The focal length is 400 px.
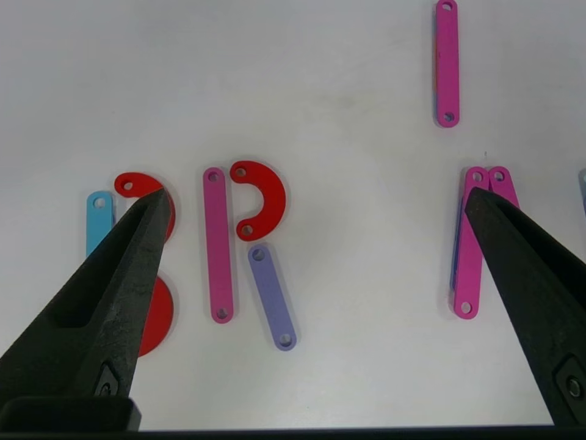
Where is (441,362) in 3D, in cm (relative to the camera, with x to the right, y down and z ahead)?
(12.1, 11.6, 32.1)

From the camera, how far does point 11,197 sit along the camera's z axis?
330 mm

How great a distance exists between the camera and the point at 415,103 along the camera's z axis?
0.364m

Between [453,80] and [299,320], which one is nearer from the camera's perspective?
[299,320]

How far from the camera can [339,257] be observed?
0.333 meters

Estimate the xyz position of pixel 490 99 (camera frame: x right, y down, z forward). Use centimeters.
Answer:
(18.6, -11.4, 36.9)

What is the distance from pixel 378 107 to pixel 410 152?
51mm

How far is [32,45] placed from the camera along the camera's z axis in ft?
1.172

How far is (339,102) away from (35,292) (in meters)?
0.304

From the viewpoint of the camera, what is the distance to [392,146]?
35.5cm

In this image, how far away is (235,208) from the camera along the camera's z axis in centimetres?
33.7

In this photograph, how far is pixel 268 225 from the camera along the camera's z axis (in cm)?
33.3

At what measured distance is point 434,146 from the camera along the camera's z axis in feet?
1.170

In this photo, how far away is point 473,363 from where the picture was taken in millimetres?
322

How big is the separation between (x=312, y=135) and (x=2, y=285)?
0.939 ft

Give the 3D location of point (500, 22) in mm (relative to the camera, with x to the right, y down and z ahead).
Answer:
(206, -196, 386)

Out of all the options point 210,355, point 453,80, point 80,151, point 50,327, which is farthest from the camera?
point 453,80

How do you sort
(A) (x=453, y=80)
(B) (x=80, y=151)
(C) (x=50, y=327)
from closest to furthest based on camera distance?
(C) (x=50, y=327) → (B) (x=80, y=151) → (A) (x=453, y=80)

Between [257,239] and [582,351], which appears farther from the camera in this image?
[257,239]

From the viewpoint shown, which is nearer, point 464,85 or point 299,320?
point 299,320

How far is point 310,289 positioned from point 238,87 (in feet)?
0.634

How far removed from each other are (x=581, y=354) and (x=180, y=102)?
13.56 inches

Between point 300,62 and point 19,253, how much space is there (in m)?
0.295
